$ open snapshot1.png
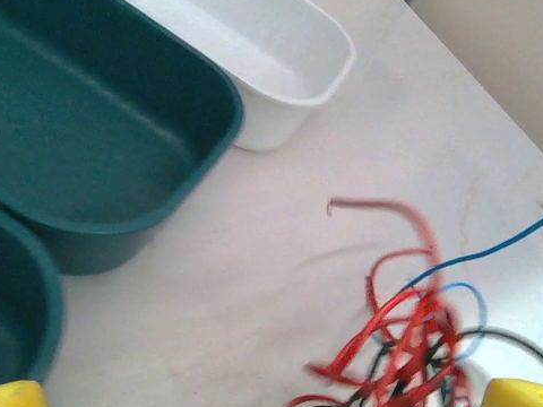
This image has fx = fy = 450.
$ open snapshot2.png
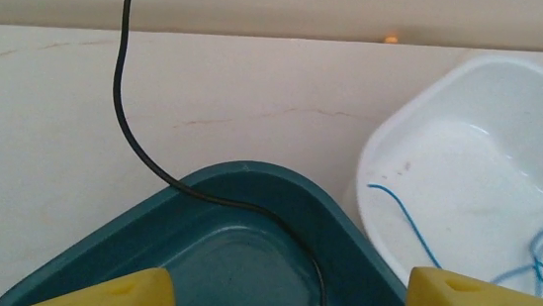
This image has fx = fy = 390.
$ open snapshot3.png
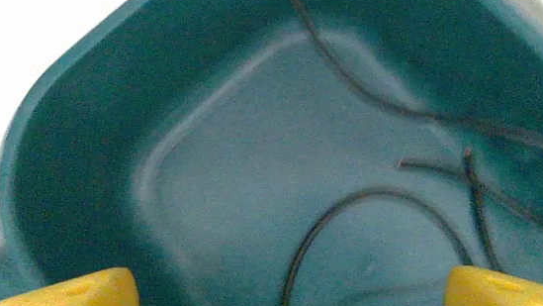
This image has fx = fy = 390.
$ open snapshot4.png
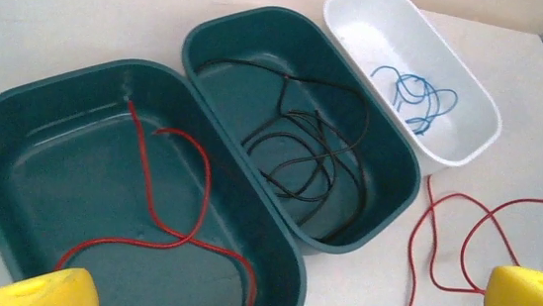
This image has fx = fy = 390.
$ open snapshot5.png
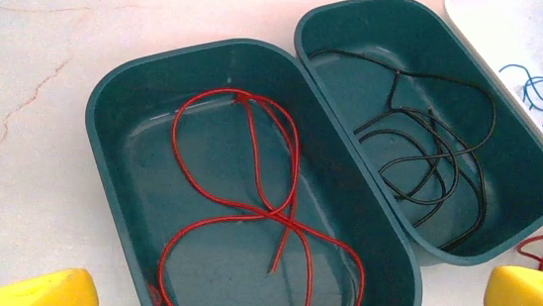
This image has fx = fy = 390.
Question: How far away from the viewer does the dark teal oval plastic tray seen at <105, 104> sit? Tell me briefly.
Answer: The camera is 268 mm from the dark teal oval plastic tray seen at <105, 104>.

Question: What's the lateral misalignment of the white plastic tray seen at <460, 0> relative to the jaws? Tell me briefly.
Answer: It comes to 194 mm right.

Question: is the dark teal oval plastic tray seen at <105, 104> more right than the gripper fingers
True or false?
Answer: false

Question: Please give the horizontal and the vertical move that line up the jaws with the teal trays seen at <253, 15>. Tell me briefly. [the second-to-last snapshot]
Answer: Move 34 mm left and 18 mm up.

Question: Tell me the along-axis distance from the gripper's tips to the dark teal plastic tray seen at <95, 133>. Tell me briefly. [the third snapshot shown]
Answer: About 59 mm, forward only.

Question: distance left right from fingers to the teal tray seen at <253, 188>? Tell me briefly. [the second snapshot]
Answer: 17 mm left to line up with the teal tray seen at <253, 188>.

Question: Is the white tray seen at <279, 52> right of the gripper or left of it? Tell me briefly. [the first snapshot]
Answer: Right for the white tray seen at <279, 52>.

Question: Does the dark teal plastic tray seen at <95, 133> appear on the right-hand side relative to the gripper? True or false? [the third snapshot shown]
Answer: false

